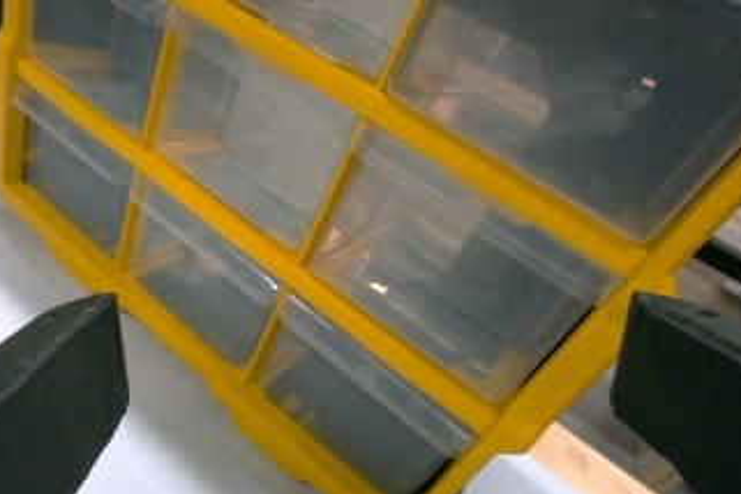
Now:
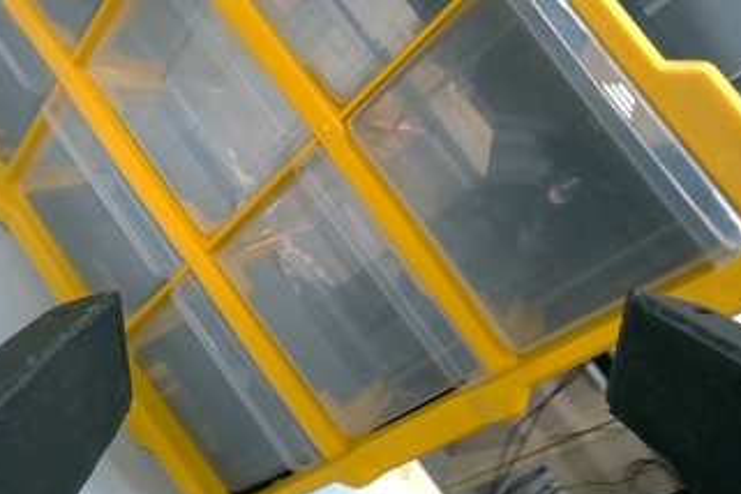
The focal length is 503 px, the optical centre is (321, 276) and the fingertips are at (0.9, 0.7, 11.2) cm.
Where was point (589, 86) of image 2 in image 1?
out of view
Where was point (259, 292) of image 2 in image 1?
[360, 290]
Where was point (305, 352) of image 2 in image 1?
[427, 332]
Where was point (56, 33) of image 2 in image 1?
[124, 129]
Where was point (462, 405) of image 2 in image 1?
[603, 320]
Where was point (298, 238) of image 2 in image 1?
[383, 239]
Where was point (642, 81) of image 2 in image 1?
out of view
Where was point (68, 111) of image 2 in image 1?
[149, 189]
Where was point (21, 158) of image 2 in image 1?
[125, 247]
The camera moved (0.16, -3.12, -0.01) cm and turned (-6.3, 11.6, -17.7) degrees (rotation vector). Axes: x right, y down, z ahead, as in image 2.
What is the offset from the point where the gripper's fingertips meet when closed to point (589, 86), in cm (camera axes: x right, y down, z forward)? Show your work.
Same point in image 1: out of view, so can't triangulate
Estimated depth ≈ 15.5 cm
Right of the camera = (x - centre x) × depth / focal length = (589 - 321) × 15.5 / 503 = 8.3 cm
Down from the camera = (y - centre y) × depth / focal length = (86 - 276) × 15.5 / 503 = -5.9 cm
Offset = (right, down, depth) - fingertips = (8.3, -5.9, 15.5) - (0.9, 0.7, 11.2) = (7.4, -6.6, 4.3) cm
Is that point where the fingertips would close? no
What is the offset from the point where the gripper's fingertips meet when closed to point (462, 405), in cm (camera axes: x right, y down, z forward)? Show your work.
Same point in image 1: (603, 320)
Lens distortion: small
Corrected for the turn = (603, 320) rotated by (6.3, -11.6, 17.7) degrees = (465, 325)
Parallax in y = 325 - 405 = -80 px
Pixels from centre = 325 - 276 = 49 px
Depth = (focal length × move down - pixels from centre × move ahead) / parallax = (503 × (-3.12) - 49 × (-0.01)) / (-80) = (-1569.36 - (-0.49)) / (-80) = -1568.87 / (-80) = 19.6 cm
Right of the camera = (x - centre x) × depth / focal length = (462 - 321) × 19.6 / 503 = 5.5 cm
Down from the camera = (y - centre y) × depth / focal length = (405 - 276) × 19.6 / 503 = 5.0 cm
Offset = (right, down, depth) - fingertips = (5.5, 5.0, 19.6) - (0.9, 0.7, 11.2) = (4.6, 4.3, 8.4) cm
Is that point where the fingertips would close? no
